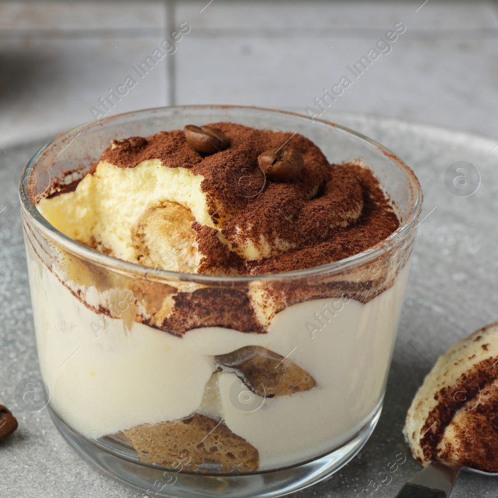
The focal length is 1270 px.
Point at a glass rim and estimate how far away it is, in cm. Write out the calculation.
Location: (204, 277)
Opposite edges: (21, 205), (420, 212)
Size in pixels = √((420 − 21)² + (212 − 205)²) = 399 px
Real size ≈ 9.0 cm
Depth = focal length × real size ÷ size in pixels = 1270 × 9.0 ÷ 399 = 28.6 cm
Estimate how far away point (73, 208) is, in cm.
32.6
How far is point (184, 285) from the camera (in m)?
0.274
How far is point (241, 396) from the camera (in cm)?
28.3
